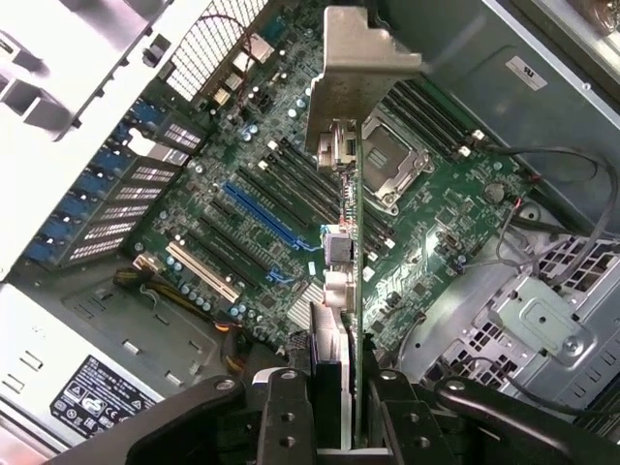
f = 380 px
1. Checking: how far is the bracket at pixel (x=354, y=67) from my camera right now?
Approximately 92 mm.
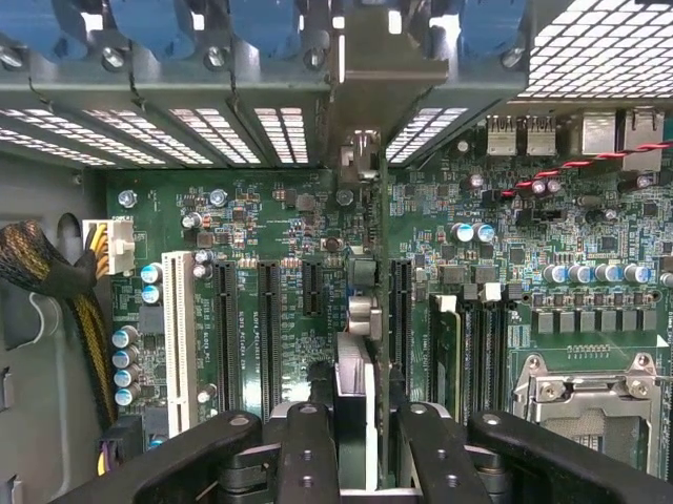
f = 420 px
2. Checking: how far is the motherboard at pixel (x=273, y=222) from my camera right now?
Approximately 194 mm.
